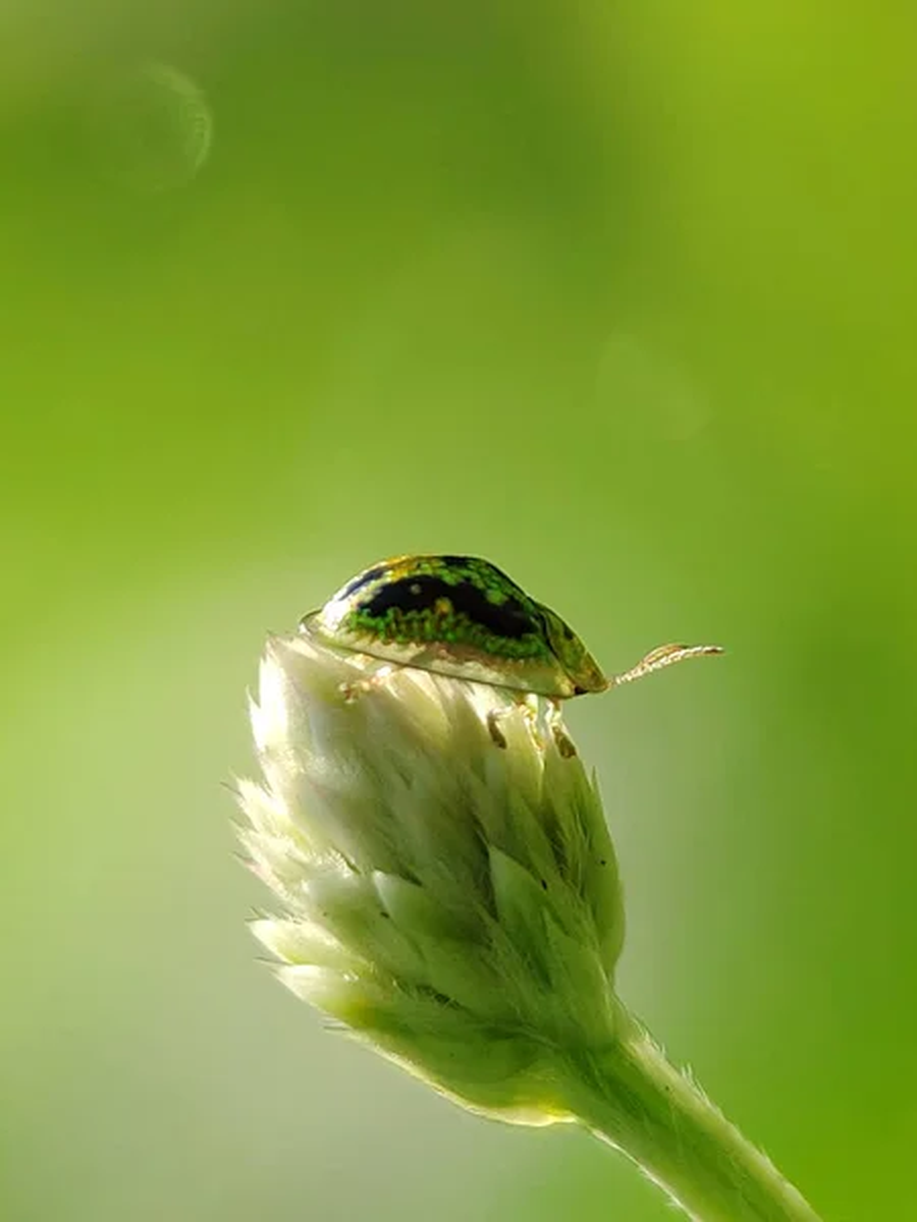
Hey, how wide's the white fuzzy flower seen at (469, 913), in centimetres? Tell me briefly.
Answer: Something like 0.6 cm.
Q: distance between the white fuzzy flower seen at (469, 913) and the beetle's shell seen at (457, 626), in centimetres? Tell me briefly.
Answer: That's roughly 0.9 cm.
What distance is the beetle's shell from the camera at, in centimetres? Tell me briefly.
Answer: Maybe 4.6 cm.
